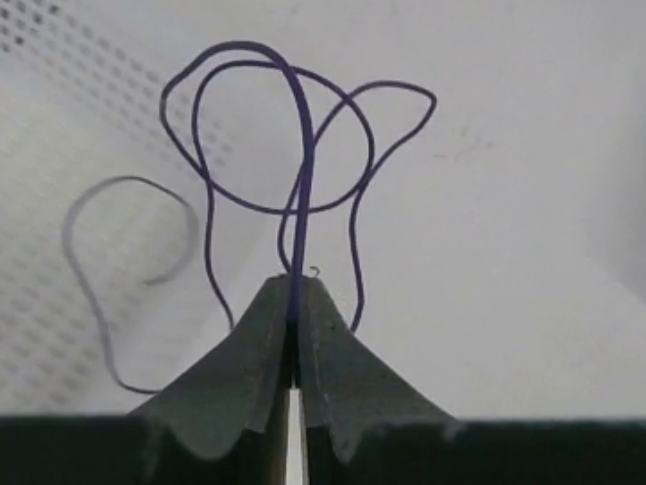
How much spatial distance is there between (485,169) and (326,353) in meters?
0.416

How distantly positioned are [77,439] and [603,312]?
1.639 feet

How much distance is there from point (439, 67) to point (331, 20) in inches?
3.34

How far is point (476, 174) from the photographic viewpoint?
492 millimetres

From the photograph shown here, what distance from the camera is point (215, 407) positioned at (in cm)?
8.0

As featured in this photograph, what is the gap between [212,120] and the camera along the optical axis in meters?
0.366

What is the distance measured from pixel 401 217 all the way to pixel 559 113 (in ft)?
0.519

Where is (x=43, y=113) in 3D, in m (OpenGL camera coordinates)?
(-0.172, 0.077, -0.415)

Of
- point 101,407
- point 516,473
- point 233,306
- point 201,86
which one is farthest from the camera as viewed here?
point 233,306

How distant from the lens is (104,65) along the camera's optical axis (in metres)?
0.371

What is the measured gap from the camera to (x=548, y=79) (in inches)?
20.92

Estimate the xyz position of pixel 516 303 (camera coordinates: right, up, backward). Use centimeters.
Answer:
(12.5, -4.1, -47.3)

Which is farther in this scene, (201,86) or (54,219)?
(54,219)

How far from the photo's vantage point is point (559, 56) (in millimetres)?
541

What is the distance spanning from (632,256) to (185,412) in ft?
1.602

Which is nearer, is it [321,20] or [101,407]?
[101,407]

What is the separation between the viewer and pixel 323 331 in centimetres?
10.9

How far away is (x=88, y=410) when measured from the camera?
0.380 m

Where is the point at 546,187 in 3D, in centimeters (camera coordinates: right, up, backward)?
(15.6, 3.8, -50.4)

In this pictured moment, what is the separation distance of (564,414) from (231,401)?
422 millimetres

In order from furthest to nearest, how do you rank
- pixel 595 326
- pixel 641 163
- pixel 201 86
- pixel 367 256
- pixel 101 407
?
pixel 641 163, pixel 595 326, pixel 367 256, pixel 101 407, pixel 201 86

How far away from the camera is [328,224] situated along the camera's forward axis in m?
0.452

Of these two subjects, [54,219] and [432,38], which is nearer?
[54,219]
